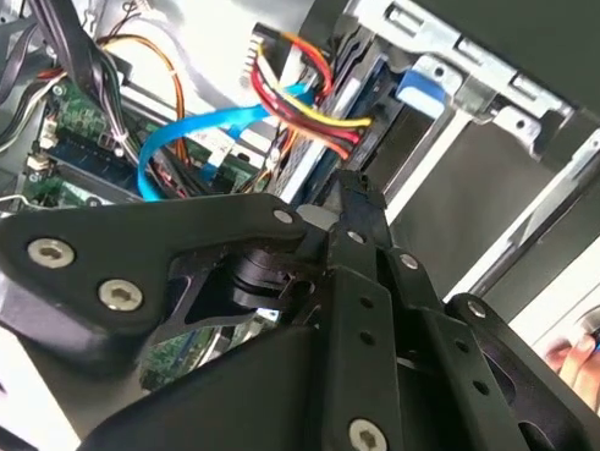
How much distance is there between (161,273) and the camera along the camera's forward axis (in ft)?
0.260

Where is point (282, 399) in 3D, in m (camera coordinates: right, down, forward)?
(-0.002, 0.025, 0.071)

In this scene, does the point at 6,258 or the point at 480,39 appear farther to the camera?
the point at 480,39

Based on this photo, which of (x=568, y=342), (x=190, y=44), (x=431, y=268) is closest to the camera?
(x=431, y=268)

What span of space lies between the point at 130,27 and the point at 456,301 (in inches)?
10.91

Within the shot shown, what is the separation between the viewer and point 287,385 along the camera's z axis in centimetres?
7.4

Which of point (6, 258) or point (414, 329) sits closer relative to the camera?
point (6, 258)

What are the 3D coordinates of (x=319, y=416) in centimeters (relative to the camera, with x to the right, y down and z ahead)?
(0.3, 2.5, 6.4)

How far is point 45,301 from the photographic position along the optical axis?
64 mm

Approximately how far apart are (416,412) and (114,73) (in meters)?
0.232

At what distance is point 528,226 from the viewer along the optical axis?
0.582 feet

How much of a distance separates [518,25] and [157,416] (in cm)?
13.9

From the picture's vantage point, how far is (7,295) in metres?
0.065

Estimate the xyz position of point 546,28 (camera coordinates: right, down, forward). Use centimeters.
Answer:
(7.2, -5.7, 13.7)

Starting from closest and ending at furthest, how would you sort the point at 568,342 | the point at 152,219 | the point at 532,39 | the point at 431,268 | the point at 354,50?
the point at 152,219 → the point at 532,39 → the point at 354,50 → the point at 431,268 → the point at 568,342

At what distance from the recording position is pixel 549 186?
169 millimetres

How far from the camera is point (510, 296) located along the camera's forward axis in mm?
187

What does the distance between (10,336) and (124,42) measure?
0.269 m

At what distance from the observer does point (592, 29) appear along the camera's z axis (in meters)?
0.137

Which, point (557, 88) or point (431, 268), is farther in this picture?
point (431, 268)

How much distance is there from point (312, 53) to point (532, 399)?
0.164m

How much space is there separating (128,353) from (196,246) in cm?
2.6

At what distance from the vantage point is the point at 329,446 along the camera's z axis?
5.9 cm
